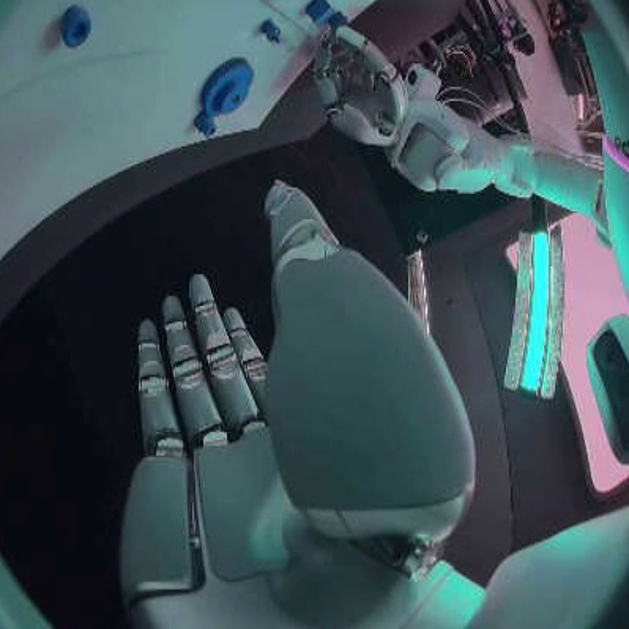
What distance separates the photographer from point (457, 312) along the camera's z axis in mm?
2025

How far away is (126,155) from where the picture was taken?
0.417 feet

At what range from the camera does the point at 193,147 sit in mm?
222

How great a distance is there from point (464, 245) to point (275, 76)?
3.084 meters

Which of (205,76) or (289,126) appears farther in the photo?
(289,126)

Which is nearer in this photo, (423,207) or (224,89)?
(224,89)

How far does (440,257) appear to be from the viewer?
2.556 meters

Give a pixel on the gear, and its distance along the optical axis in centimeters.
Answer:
[224, 85], 14.8 centimeters

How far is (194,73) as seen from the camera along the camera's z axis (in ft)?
0.384

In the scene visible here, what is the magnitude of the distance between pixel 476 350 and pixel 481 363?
0.381 feet

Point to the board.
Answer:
(119, 139)

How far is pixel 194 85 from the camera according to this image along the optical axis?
130 millimetres

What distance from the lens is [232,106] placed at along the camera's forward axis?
0.569ft

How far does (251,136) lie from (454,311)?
239.8cm

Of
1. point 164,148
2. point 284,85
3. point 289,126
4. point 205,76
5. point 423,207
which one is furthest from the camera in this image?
point 423,207

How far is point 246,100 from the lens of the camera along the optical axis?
214 millimetres

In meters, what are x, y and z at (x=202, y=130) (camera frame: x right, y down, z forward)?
(-0.122, -0.163, 0.178)

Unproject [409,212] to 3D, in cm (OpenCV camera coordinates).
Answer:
(135.8, -114.3, 272.4)

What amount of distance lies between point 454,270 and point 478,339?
874 mm
